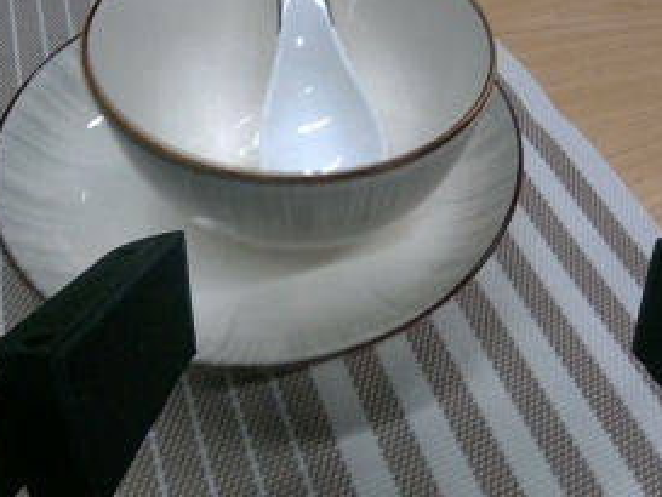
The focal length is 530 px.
The white spoon at (309, 100) — depth in cm?
Answer:
approx. 18.4 centimeters
Check which of the white saucer at (71, 214) and the striped placemat at (483, 427) is farther from the camera.
Answer:
the white saucer
Where along the depth axis is the point at (76, 173), counting from the camera in cm?
Answer:
approx. 20.1 centimeters
How much distance separates the camera from the point at (103, 231) in cm?
Answer:
approx. 18.9 centimeters
Between the striped placemat at (483, 427) and the white spoon at (309, 100), what's the distance in cm?
Answer:
approx. 12.3 centimeters
